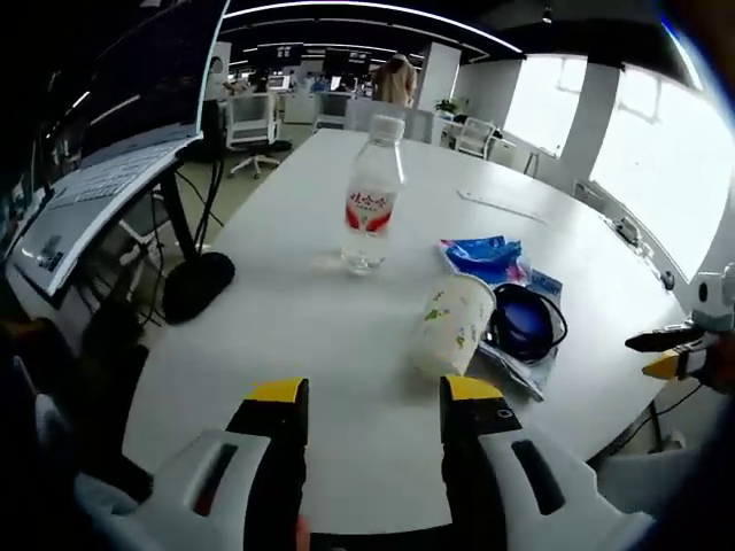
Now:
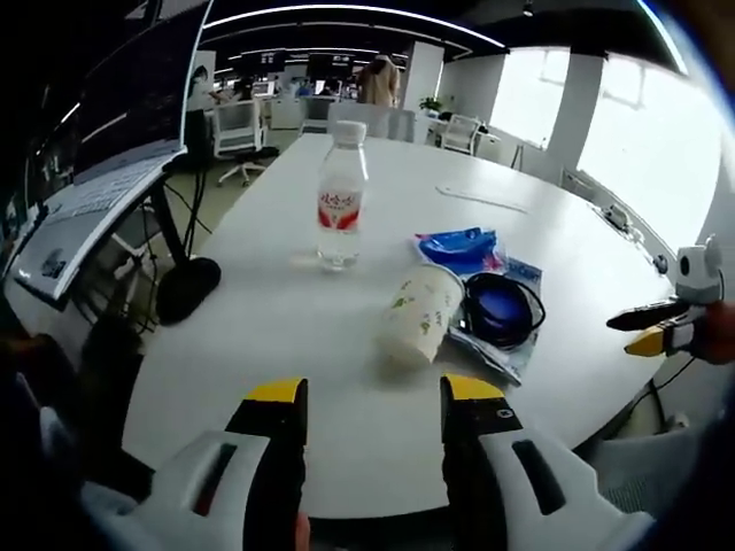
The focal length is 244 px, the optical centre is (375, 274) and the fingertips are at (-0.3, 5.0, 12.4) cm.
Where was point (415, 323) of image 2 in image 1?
[451, 338]
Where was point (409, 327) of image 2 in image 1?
[444, 341]
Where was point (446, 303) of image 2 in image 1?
[480, 317]
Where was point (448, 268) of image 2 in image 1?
[479, 278]
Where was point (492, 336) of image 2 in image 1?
[516, 350]
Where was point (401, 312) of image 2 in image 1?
[435, 325]
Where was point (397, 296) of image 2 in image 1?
[430, 307]
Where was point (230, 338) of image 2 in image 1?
[244, 341]
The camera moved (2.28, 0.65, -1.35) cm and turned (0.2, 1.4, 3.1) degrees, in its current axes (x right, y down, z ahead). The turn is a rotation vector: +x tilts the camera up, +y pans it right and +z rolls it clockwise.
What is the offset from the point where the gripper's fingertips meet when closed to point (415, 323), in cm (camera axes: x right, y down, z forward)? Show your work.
Match in image 1: (451, 338)
Lens distortion: too large to triangulate
Depth ≈ 18.7 cm
Right of the camera ≈ 3.2 cm
Down from the camera ≈ 3.9 cm
From the fingertips = (right, down, depth) - fingertips = (3.2, 3.9, 18.7) - (-0.3, 5.0, 12.4) = (3.5, -1.1, 6.3) cm
Would closing now pinch that exact spot? no
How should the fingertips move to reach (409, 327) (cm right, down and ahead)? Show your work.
Match in image 1: (444, 341)
Lens distortion: too large to triangulate
Depth ≈ 18.6 cm
Right of the camera ≈ 2.7 cm
Down from the camera ≈ 4.2 cm
From the fingertips = (right, down, depth) - fingertips = (2.7, 4.2, 18.6) - (-0.3, 5.0, 12.4) = (3.0, -0.8, 6.2) cm
Would closing now pinch that exact spot? no
